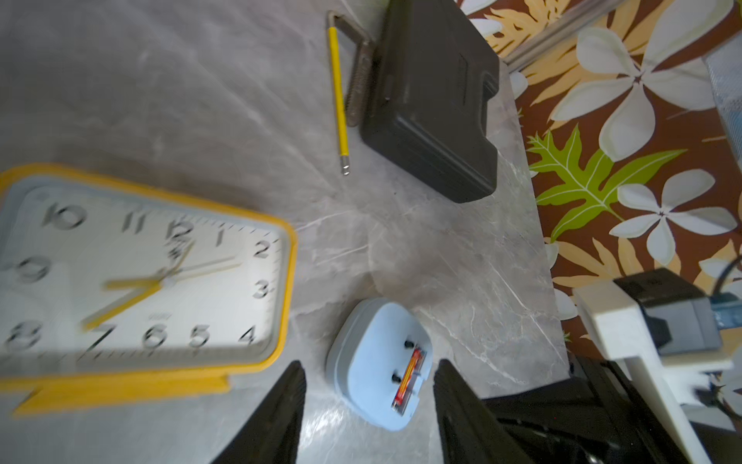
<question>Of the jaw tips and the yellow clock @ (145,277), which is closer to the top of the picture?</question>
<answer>The yellow clock @ (145,277)</answer>
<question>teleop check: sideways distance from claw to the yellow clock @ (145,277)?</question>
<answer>Left: 13.0cm</answer>
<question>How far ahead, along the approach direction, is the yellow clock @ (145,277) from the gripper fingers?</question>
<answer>Approximately 6.1cm</answer>
